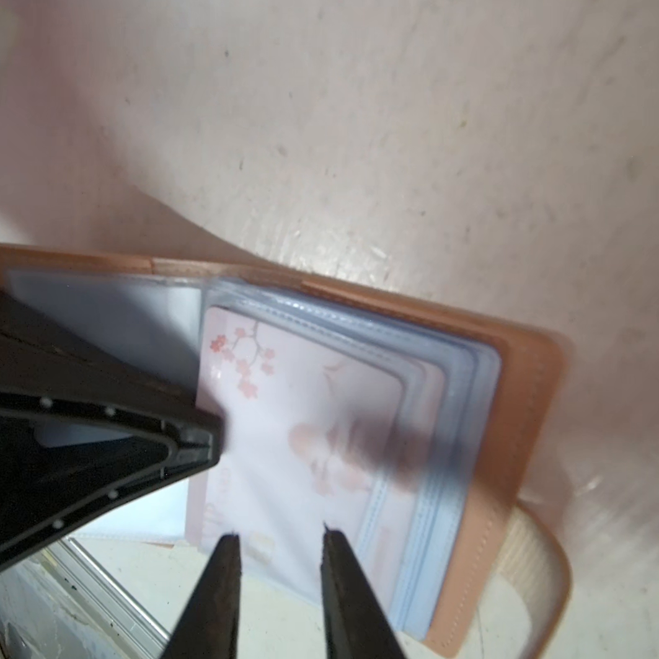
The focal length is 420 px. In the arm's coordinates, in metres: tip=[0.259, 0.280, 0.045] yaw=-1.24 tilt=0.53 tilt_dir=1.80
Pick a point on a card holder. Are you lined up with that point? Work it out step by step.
Card holder: pixel (524, 399)
Where the gripper would land: (340, 472)
Error right in the image ≈ 0.039 m
Error up in the image ≈ 0.033 m
Image right, in the arm's axes = (cos(yaw), sin(yaw)) = (cos(-1.24), sin(-1.24)) = (0.325, -0.946)
Image up, in the arm's axes = (-sin(yaw), cos(yaw)) = (0.946, 0.325)
Move = error right * image right + error up * image up = 0.039 * (0.325, -0.946) + 0.033 * (0.946, 0.325) = (0.044, -0.026) m
Goal = tip + move = (0.259, 0.280) + (0.044, -0.026) = (0.303, 0.254) m
Distance to move = sqrt(0.044^2 + (-0.026)^2) = 0.051 m
Lined up (within 0.02 m)? 0.051 >= 0.02, so no
